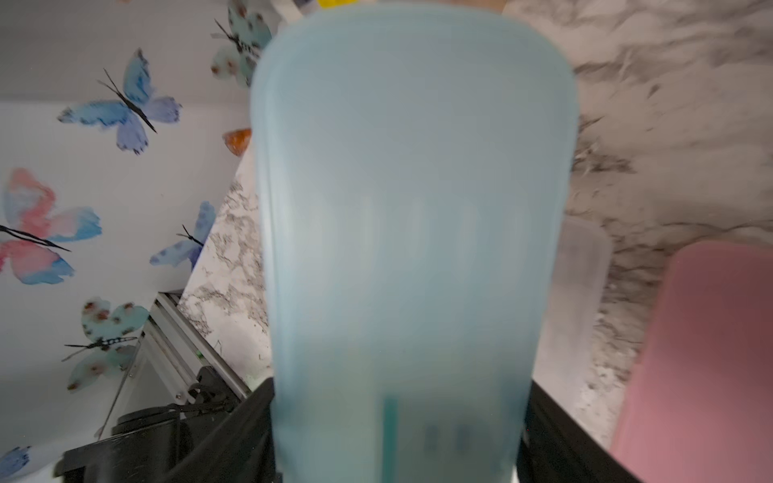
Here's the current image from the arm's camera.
Question: up or down in the picture so the gripper points at the pink case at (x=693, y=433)
Answer: down

Question: distance left right from fingers to the pink case? Give it in millimeters. Digits only. Use signs: + is right.
Answer: 208

Question: How far ahead of the fingertips, in the direction they point, is the pink case? Give it in millimeters. Digits only.
Answer: 49

